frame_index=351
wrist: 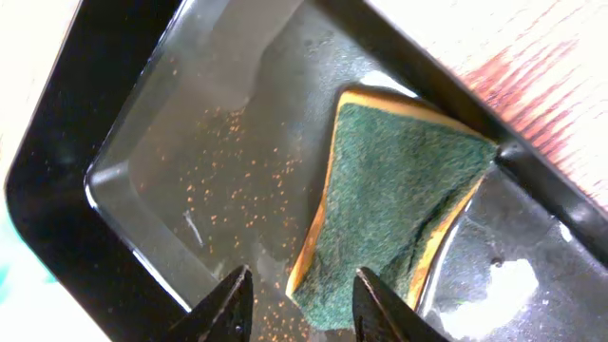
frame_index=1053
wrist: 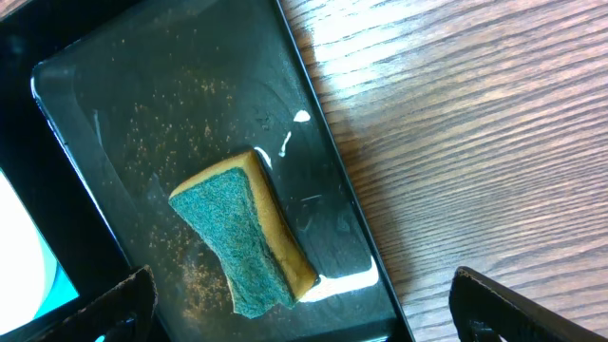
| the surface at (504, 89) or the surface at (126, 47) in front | The surface at (504, 89) |
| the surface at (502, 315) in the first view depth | 12.8 cm |
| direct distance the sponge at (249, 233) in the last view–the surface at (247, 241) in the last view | 0.5 cm |
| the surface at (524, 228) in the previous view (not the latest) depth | 12.1 cm |
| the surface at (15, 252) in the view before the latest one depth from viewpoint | 21.9 cm |
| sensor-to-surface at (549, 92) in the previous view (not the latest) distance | 11.1 cm |
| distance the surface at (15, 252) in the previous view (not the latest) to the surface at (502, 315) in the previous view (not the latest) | 30.3 cm |
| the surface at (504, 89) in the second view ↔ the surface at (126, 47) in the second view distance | 22.0 cm |
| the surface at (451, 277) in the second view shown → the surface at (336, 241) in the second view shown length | 7.5 cm |
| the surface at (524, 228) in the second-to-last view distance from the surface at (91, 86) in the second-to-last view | 19.8 cm |
